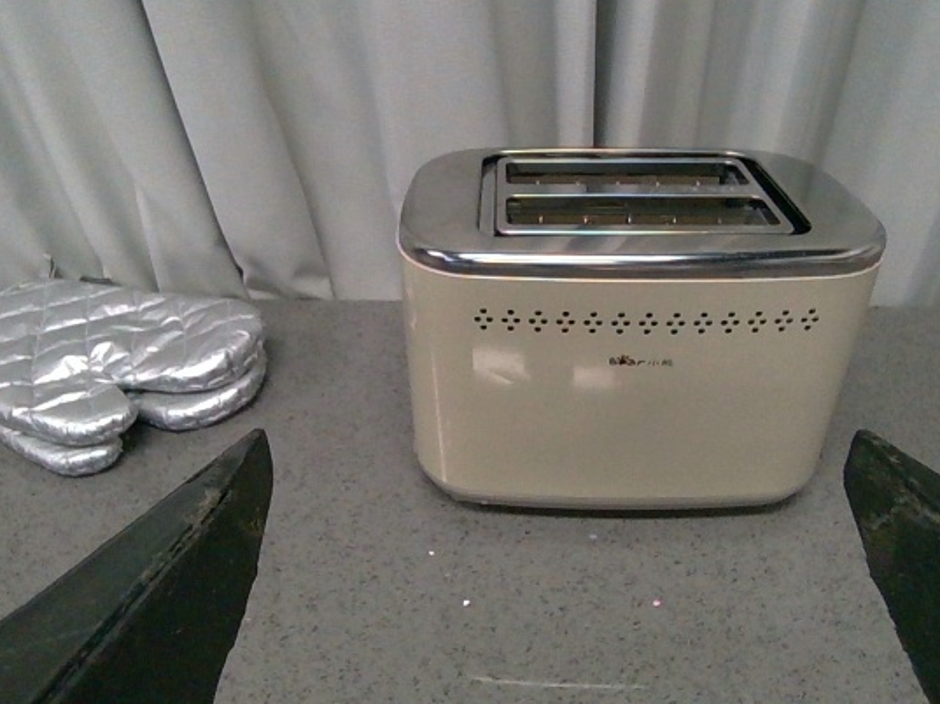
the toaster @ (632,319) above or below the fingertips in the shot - above
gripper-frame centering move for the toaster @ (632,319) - right by 6.1 cm, down by 11.1 cm
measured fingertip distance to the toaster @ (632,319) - 24.6 cm
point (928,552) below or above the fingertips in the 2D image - below
